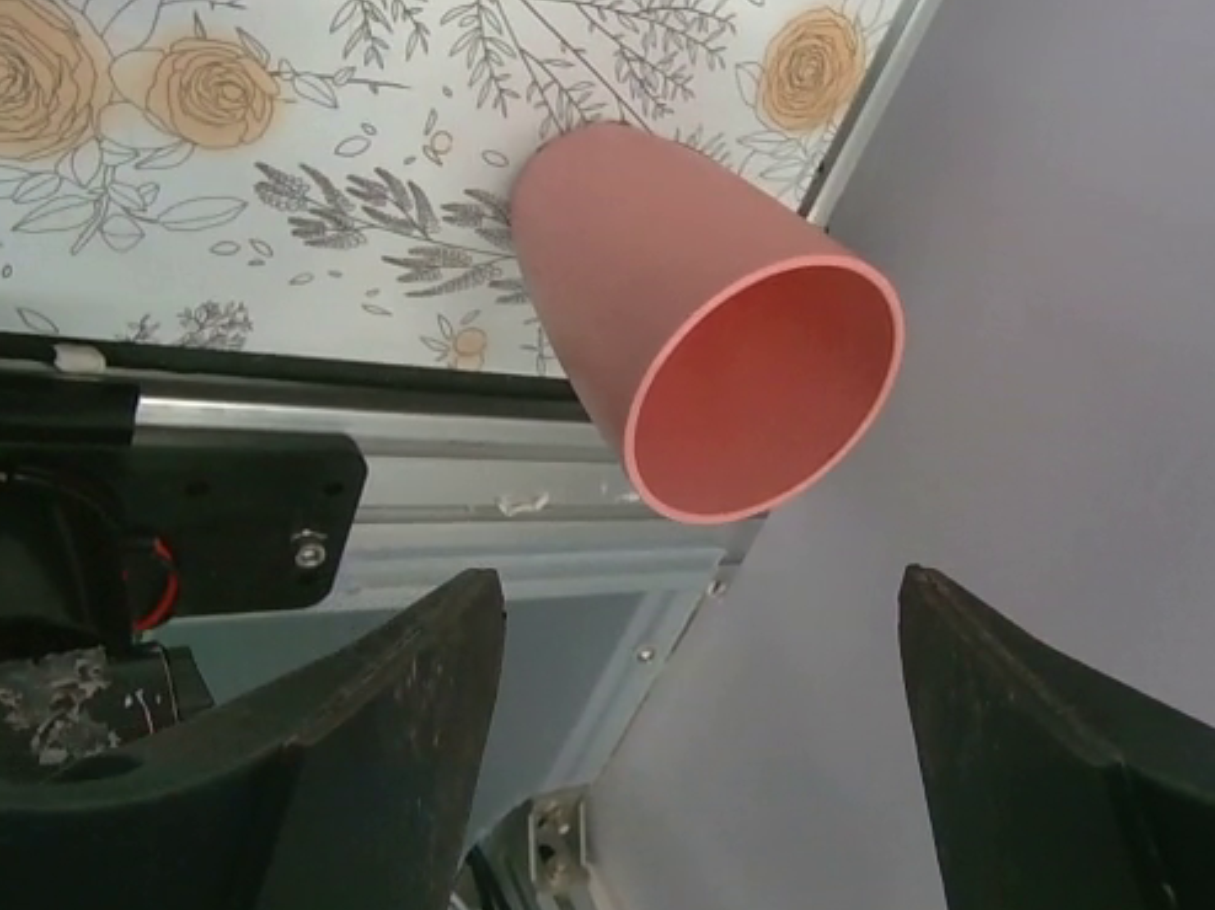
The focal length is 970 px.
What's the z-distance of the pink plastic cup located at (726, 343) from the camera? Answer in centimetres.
28.2 centimetres
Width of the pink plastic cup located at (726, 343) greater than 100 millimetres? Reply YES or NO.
NO
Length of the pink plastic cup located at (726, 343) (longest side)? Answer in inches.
4.5 inches
